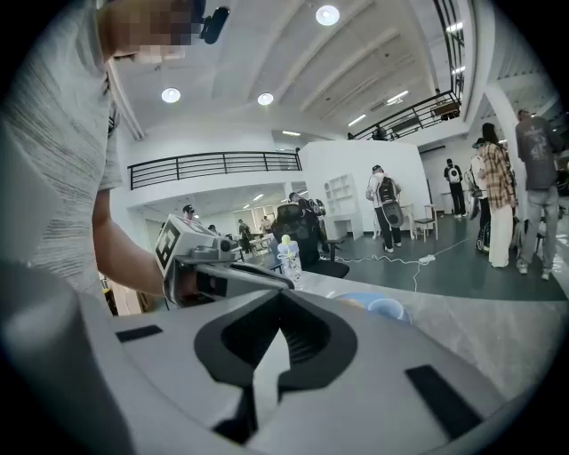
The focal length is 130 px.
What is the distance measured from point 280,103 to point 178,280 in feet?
22.63

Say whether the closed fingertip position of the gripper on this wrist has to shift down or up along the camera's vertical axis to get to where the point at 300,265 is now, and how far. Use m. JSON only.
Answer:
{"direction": "down", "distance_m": 0.120}

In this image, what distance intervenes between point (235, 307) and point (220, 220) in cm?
550.6

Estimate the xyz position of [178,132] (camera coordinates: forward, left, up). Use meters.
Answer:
(3.169, 3.342, 2.969)

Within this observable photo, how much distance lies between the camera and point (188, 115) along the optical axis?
328.0cm

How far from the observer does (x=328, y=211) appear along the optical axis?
4.40m

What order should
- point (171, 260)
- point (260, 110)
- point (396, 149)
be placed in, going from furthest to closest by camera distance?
1. point (260, 110)
2. point (396, 149)
3. point (171, 260)

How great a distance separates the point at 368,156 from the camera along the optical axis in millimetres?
3022

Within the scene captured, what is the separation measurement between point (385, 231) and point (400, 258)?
0.55m

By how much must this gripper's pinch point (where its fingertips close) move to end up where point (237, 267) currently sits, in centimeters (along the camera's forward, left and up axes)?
(7.3, 5.5, -0.7)

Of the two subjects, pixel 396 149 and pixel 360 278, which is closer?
pixel 360 278

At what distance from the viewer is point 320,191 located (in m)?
4.51

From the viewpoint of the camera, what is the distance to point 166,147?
9.854ft

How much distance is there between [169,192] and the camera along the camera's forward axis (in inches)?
124.95

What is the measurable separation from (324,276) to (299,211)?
1050mm

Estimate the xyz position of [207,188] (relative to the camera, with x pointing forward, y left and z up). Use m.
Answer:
(3.697, 2.250, 1.089)

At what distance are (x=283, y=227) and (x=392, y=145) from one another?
3.48m

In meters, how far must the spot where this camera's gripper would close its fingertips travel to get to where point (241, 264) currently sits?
0.10

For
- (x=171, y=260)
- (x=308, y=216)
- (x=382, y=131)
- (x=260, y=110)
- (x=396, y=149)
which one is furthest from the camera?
(x=260, y=110)

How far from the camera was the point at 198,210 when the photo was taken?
4793 millimetres

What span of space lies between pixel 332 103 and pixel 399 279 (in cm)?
683.1

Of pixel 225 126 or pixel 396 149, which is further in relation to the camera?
pixel 225 126

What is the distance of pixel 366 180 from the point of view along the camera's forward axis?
3.23 m

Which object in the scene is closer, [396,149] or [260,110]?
[396,149]

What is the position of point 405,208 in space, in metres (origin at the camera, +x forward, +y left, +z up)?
(2.400, -2.818, 0.372)

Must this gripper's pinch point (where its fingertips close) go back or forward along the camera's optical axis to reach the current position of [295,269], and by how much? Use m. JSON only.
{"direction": "forward", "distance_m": 0.428}

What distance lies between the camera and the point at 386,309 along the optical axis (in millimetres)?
230
